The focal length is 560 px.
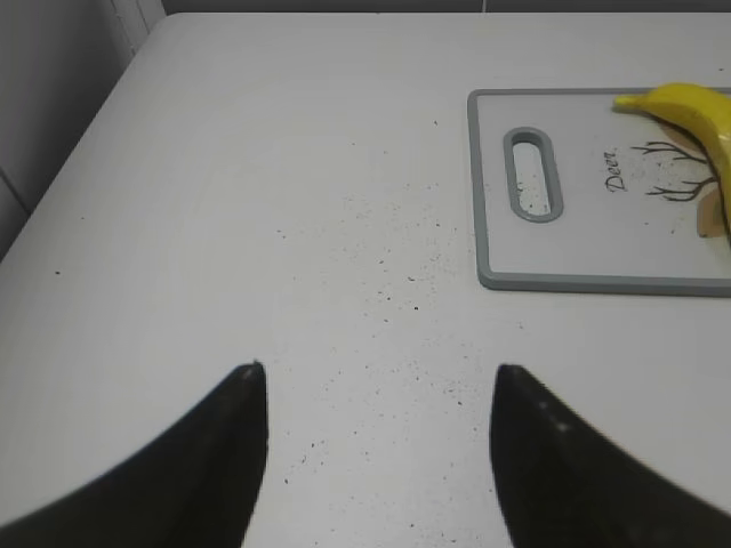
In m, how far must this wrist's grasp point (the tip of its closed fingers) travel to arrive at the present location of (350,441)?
0.222

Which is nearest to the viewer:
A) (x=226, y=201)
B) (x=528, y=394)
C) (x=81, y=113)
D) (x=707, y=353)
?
(x=528, y=394)

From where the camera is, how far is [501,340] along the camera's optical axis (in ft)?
1.194

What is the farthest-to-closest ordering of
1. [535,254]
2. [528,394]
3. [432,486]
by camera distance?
[535,254] > [432,486] > [528,394]

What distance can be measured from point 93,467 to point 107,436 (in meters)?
0.018

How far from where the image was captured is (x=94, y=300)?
1.328 feet

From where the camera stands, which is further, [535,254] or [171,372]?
[535,254]

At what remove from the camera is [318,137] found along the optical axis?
50.3 centimetres

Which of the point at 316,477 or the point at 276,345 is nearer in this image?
the point at 316,477

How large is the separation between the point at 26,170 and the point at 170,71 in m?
0.177

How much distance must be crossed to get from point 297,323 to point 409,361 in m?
0.081

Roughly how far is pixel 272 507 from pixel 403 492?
72 mm

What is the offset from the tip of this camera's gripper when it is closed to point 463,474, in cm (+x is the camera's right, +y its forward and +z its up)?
(5.1, 19.4, -8.6)

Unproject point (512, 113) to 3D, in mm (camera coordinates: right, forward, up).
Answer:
(130, 502, 126)

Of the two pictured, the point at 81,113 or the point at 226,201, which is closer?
the point at 226,201

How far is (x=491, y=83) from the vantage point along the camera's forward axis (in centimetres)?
53.5

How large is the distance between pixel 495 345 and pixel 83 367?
0.269 meters

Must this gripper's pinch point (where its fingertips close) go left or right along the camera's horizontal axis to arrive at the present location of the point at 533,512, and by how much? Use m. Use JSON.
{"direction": "right", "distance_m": 0.025}

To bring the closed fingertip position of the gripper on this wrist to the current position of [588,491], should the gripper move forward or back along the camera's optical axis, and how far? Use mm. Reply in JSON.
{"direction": "back", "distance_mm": 47}

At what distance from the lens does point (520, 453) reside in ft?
0.327

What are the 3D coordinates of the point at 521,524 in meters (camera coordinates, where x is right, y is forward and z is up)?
(0.027, 0.100, -0.048)

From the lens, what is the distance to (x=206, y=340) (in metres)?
0.378

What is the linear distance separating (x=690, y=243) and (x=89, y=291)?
0.430m

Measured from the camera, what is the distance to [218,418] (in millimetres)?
93

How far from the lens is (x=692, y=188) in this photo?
1.412ft

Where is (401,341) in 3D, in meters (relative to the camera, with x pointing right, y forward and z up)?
(0.023, 0.368, -0.057)

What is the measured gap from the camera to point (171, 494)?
0.235 feet
